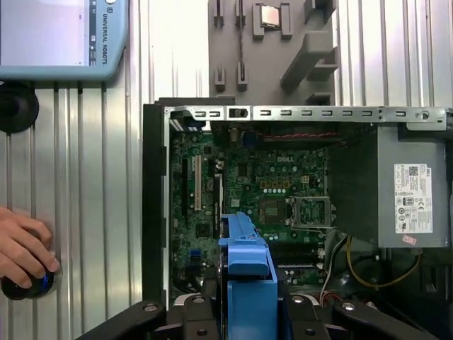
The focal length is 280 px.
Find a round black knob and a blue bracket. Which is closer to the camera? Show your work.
Round black knob: pixel (41, 286), depth ~ 42.1 cm
Blue bracket: pixel (252, 276), depth ~ 12.6 cm
Compare the depths: 12.6 < 42.1
Answer: blue bracket
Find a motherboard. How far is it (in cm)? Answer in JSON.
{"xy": [276, 185], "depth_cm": 44.3}
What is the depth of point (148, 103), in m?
0.470
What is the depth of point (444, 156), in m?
0.312
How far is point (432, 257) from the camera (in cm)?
34.1
